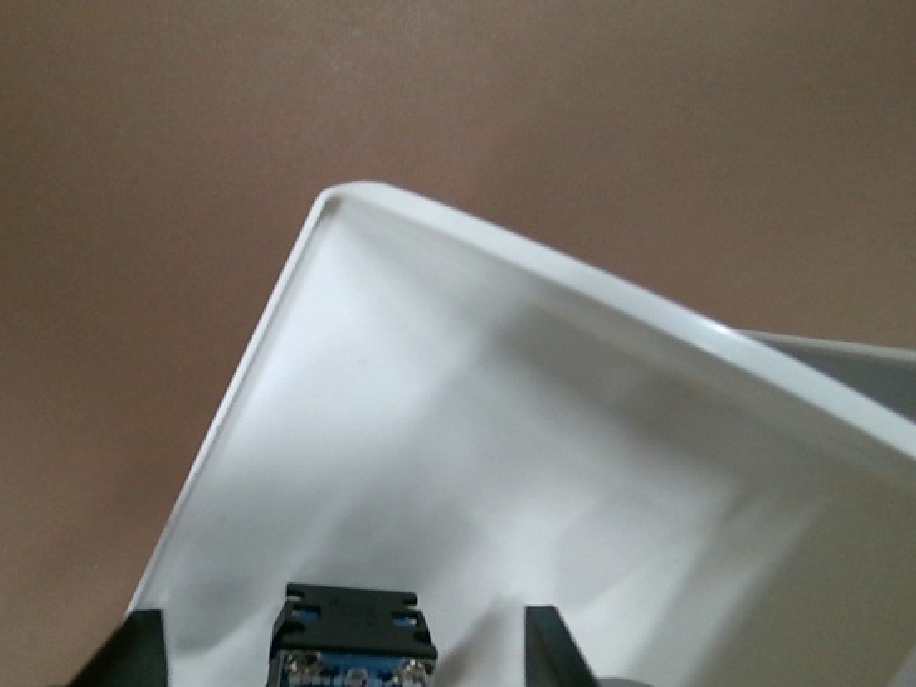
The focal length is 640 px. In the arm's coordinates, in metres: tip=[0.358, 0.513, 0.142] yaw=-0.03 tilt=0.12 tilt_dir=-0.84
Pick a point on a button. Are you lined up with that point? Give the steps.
Button: pixel (350, 679)
Going straight down, the gripper lands at: (346, 623)
Gap right in the image: about 0.000 m
Gap up in the image: about 0.000 m
Image right, in the arm's axes = (cos(yaw), sin(yaw)) = (cos(-0.03), sin(-0.03)) = (1.000, -0.030)
Image up, in the arm's axes = (-sin(yaw), cos(yaw)) = (0.030, 1.000)
Move = gap right * image right + gap up * image up = 0.000 * (1.000, -0.030) + 0.000 * (0.030, 1.000) = (0.000, 0.000) m
New position = tip + move = (0.358, 0.513) + (0.000, 0.000) = (0.358, 0.513) m
Length of the move = sqrt(0.000^2 + 0.000^2) = 0.000 m
Lined up (within 0.02 m)? 0.000 < 0.02, so yes
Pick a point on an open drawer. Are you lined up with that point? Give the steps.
Open drawer: pixel (518, 470)
Going straight down, the gripper lands at: (346, 623)
Gap right in the image: about 0.045 m
Gap up in the image: about 0.037 m
Image right, in the arm's axes = (cos(yaw), sin(yaw)) = (cos(-0.03), sin(-0.03)) = (1.000, -0.030)
Image up, in the arm's axes = (-sin(yaw), cos(yaw)) = (0.030, 1.000)
Move = gap right * image right + gap up * image up = 0.045 * (1.000, -0.030) + 0.037 * (0.030, 1.000) = (0.046, 0.036) m
New position = tip + move = (0.358, 0.513) + (0.046, 0.036) = (0.404, 0.549) m
Length of the move = sqrt(0.046^2 + 0.036^2) = 0.058 m
Lined up (within 0.02 m)? 0.058 >= 0.02, so no
